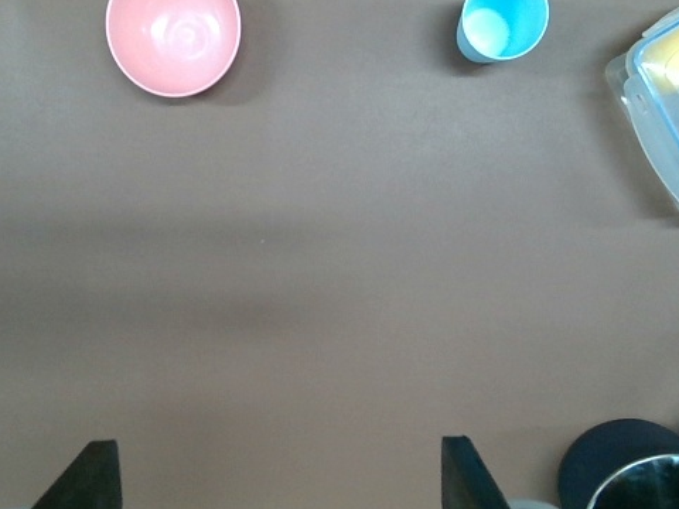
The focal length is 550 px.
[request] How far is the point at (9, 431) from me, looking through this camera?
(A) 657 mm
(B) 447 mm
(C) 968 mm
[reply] A
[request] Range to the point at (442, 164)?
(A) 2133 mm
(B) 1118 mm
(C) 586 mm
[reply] C
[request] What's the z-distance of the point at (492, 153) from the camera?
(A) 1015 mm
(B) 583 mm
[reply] B
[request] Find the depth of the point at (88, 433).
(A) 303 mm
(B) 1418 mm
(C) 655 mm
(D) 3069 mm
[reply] C
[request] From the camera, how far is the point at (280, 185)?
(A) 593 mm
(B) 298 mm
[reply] A
